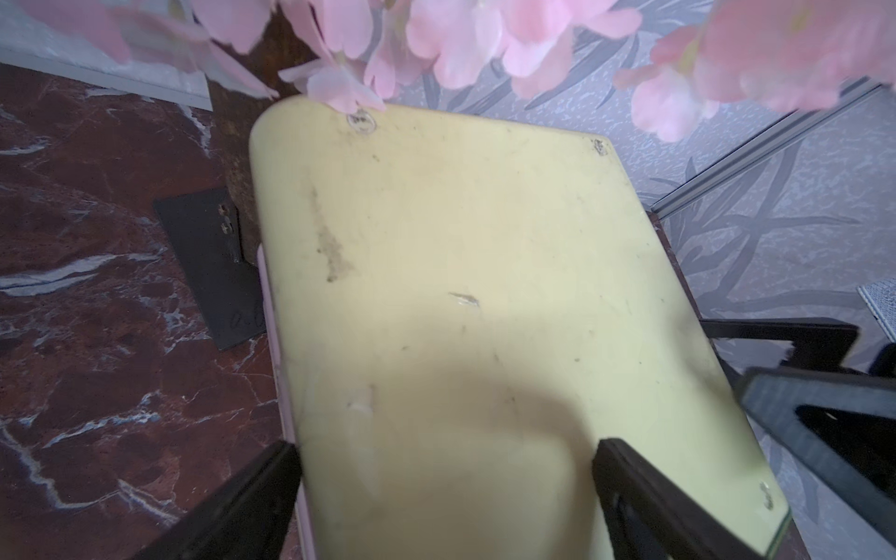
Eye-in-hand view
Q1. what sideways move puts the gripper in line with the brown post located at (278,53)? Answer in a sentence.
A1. The TCP must translate sideways to align with the brown post located at (278,53), by 5.4 cm to the left.

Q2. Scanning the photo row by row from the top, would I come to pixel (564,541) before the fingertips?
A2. No.

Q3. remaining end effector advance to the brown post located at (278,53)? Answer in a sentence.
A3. The approach-axis offset between the TCP and the brown post located at (278,53) is 5.8 cm.

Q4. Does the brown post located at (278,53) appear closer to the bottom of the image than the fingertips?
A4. No.

